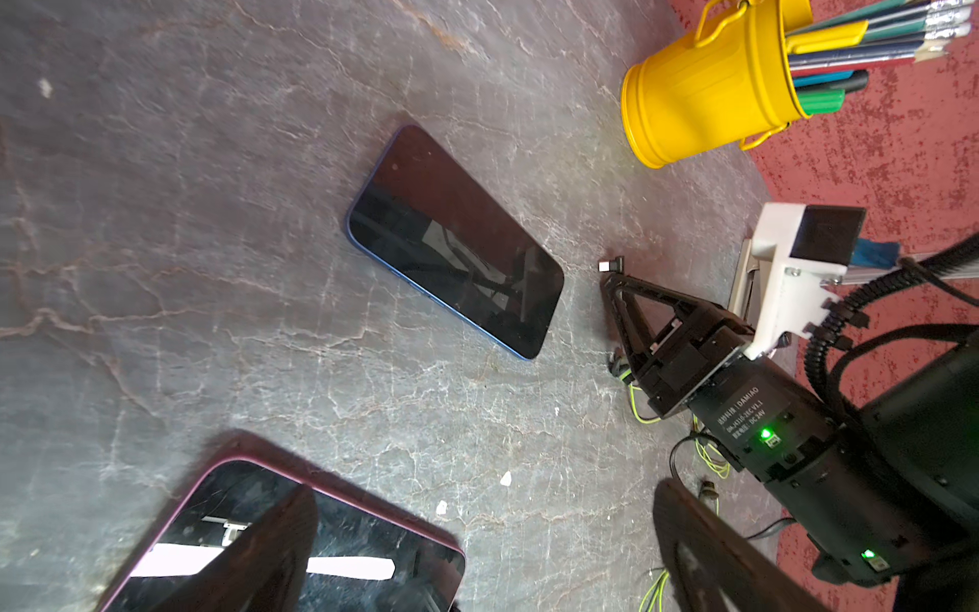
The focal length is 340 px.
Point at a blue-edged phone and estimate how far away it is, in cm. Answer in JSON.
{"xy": [455, 238], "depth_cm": 19.8}
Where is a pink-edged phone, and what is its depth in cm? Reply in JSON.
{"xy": [352, 531], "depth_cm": 16.3}
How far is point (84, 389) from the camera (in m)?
0.12
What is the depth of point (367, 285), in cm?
17.8
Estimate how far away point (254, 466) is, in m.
0.14
